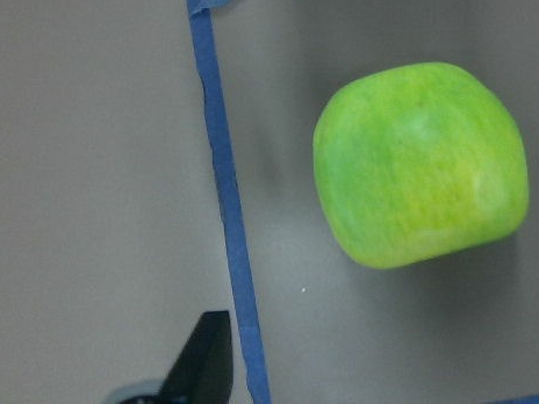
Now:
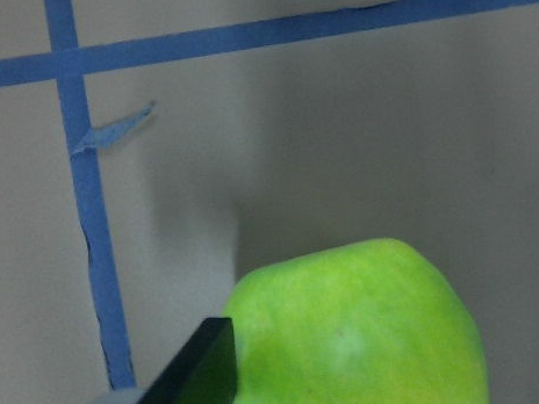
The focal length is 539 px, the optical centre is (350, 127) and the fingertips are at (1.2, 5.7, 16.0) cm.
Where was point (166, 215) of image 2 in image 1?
[265, 65]
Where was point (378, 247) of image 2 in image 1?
[442, 64]
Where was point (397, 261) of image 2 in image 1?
[457, 70]
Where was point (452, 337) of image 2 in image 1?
[501, 117]
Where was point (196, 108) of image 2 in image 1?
out of view
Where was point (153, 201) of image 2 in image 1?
[255, 53]
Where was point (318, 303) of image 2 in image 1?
[402, 89]
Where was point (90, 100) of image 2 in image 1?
out of view
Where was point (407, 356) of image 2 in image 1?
[470, 122]
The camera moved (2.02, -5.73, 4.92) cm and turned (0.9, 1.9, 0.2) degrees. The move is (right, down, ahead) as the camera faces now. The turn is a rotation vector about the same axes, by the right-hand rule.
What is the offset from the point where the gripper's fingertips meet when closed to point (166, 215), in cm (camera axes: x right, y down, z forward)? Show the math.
Match in image 1: (265, 65)
Lens distortion: small
With the camera's turn undone = (265, 65) rotated by (-0.9, -1.9, -0.2) degrees = (247, 74)
Disparity in y = 74 - 215 = -141 px
Pixels from centre = 74 - 127 = -53 px
Depth = (focal length × move down - pixels from centre × move ahead) / disparity = (539 × (-5.73) - (-53) × 4.92) / (-141) = (-3088.47 - (-260.76)) / (-141) = -2827.71 / (-141) = 20.1 cm
Right of the camera = (x - centre x) × depth / focal length = (166 - 350) × 20.1 / 539 = -6.9 cm
Down from the camera = (y - centre y) × depth / focal length = (215 - 127) × 20.1 / 539 = 3.3 cm
Offset = (right, down, depth) - fingertips = (-6.9, 3.3, 20.1) - (1.2, 5.7, 16.0) = (-8.1, -2.4, 4.1) cm
Between the fingers? no
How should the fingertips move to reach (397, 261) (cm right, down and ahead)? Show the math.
Match in image 1: (457, 70)
Lens distortion: small
With the camera's turn undone = (457, 70) rotated by (-0.9, -1.9, -0.2) degrees = (438, 79)
Disparity in y = 79 - 261 = -182 px
Pixels from centre = 79 - 127 = -48 px
Depth = (focal length × move down - pixels from centre × move ahead) / disparity = (539 × (-5.73) - (-48) × 4.92) / (-182) = (-3088.47 - (-236.16)) / (-182) = -2852.31 / (-182) = 15.7 cm
Right of the camera = (x - centre x) × depth / focal length = (397 - 350) × 15.7 / 539 = 1.4 cm
Down from the camera = (y - centre y) × depth / focal length = (261 - 127) × 15.7 / 539 = 3.9 cm
Offset = (right, down, depth) - fingertips = (1.4, 3.9, 15.7) - (1.2, 5.7, 16.0) = (0.2, -1.8, -0.3) cm
Between the fingers? no
